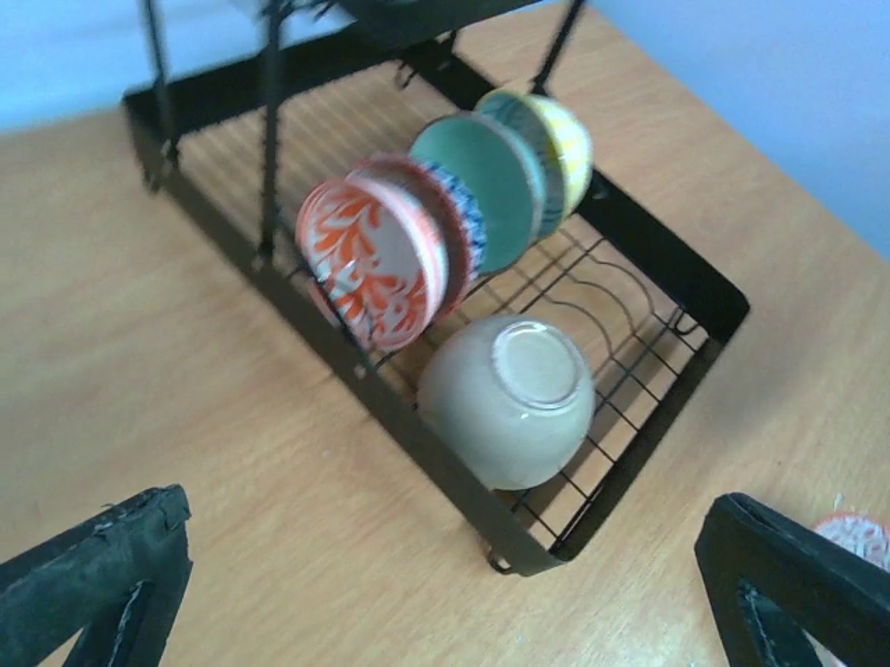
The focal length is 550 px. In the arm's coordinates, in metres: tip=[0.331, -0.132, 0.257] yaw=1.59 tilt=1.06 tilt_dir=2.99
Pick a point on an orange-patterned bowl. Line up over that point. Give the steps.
Orange-patterned bowl: pixel (366, 235)
Where the gripper would land: (319, 629)
Error right in the picture ≈ -0.003 m
Error up in the picture ≈ 0.242 m
Picture right, in the arm's axes = (cos(yaw), sin(yaw)) = (cos(1.59), sin(1.59)) = (-0.019, 1.000)
Picture up, in the arm's axes = (-sin(yaw), cos(yaw)) = (-1.000, -0.019)
Move = error right * picture right + error up * picture up = -0.003 * (-0.019, 1.000) + 0.242 * (-1.000, -0.019) = (-0.242, -0.008) m
New position = tip + move = (0.331, -0.132) + (-0.242, -0.008) = (0.089, -0.140) m
Length of the move = sqrt((-0.242)^2 + (-0.008)^2) = 0.242 m
Lined up before the move (within 0.02 m)? 0.242 >= 0.02, so no
